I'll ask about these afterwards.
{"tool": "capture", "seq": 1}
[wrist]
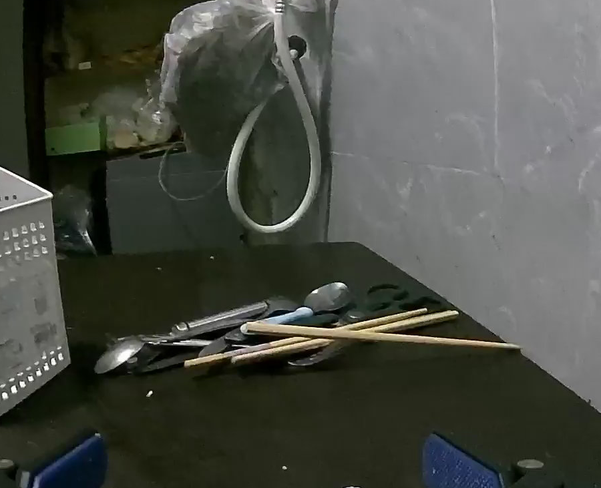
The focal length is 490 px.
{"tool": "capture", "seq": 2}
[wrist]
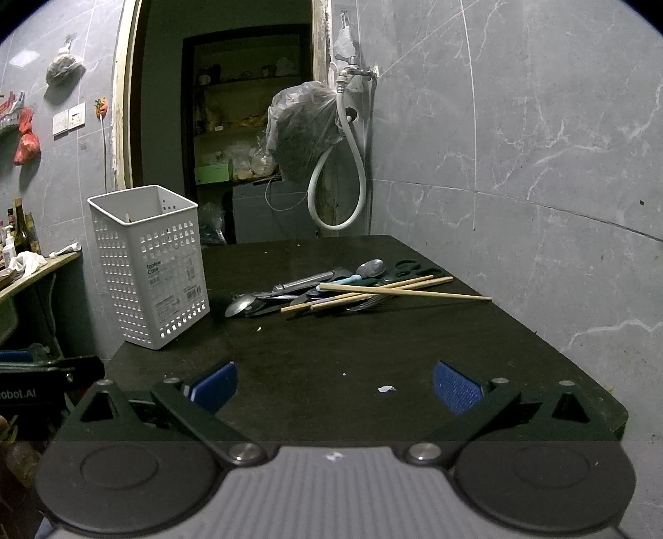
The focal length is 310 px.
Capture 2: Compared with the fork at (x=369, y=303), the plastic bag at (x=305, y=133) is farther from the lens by 37cm.
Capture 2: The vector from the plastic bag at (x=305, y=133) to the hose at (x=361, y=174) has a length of 21cm.
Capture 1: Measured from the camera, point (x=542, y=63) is 35cm away.
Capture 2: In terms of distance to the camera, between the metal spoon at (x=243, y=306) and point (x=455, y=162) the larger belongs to point (x=455, y=162).
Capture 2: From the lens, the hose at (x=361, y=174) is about 87cm away.
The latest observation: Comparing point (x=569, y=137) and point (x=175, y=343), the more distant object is point (x=175, y=343).
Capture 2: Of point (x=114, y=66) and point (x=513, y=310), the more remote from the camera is point (x=114, y=66).
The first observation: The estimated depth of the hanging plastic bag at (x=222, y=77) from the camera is 80cm.
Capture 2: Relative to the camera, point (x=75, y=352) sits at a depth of 96cm.
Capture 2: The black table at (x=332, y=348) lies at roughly 30cm from the camera.
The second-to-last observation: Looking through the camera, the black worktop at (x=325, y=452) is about 27cm away.
